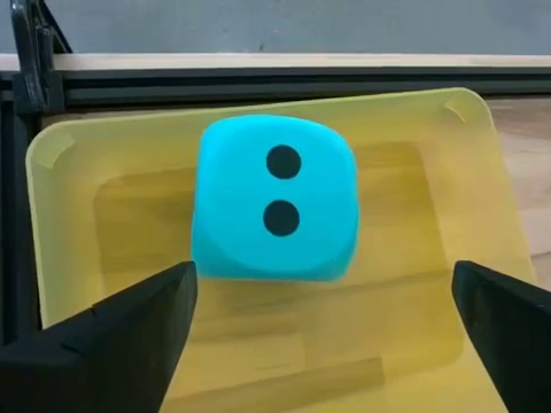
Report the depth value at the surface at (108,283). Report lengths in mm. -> The surface at (108,283) sits about 229 millimeters away.
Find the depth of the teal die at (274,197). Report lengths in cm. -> I'd estimate 17.2 centimeters.
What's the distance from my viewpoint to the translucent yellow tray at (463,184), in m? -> Close to 0.259 meters.
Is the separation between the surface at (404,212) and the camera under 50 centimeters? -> Yes
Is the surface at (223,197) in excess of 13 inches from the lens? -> No
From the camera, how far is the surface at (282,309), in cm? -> Looks like 24.3 centimeters.
